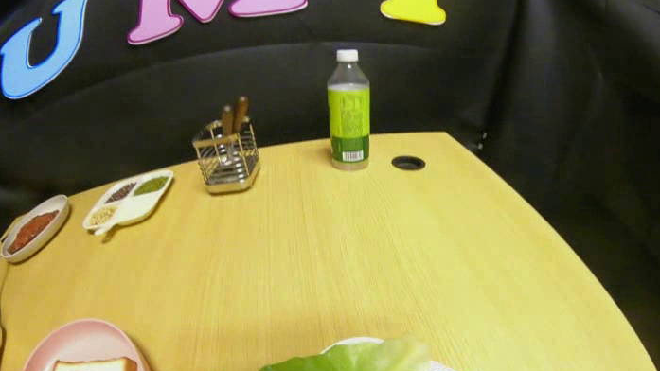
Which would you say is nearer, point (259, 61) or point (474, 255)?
point (474, 255)

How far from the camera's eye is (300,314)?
0.256m

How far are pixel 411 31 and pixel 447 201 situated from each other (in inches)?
19.29

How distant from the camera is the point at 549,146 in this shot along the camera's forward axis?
2.163 feet

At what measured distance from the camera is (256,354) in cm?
21.8

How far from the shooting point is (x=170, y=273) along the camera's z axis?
0.315 m

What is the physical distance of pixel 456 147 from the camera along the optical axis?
2.014 ft

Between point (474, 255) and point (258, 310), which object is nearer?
point (258, 310)

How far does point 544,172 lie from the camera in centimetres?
68.7

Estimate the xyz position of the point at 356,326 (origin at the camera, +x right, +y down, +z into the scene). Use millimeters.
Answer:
(22, 138, 240)

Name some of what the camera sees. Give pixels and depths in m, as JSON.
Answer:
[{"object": "worktop", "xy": [347, 256], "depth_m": 0.324}, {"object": "green-labelled bottle", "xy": [348, 110], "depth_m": 0.450}]

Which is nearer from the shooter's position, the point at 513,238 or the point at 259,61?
the point at 513,238

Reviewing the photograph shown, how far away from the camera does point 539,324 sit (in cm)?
21.8

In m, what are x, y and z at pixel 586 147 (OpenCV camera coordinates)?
(0.599, -0.157, 0.561)

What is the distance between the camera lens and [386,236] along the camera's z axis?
353mm

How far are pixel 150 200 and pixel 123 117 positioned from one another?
289 millimetres

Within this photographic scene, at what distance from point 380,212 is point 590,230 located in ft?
1.951

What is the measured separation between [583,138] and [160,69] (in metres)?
0.950
